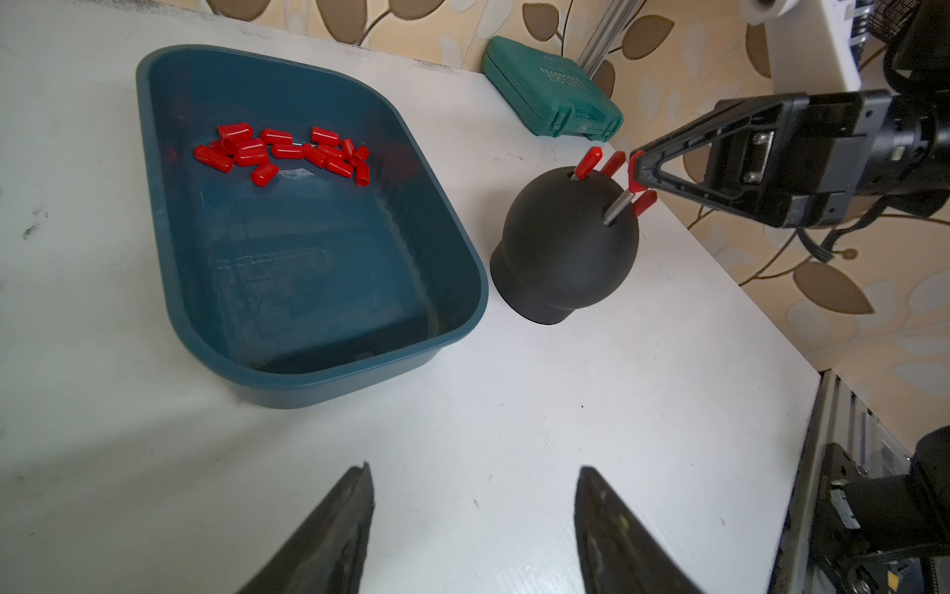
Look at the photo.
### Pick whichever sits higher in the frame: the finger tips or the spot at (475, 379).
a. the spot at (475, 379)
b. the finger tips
a.

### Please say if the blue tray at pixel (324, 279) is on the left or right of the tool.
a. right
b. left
b.

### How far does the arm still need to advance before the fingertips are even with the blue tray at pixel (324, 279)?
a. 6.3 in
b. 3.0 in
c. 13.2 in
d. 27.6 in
a.

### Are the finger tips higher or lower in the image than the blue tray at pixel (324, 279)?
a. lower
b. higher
a.

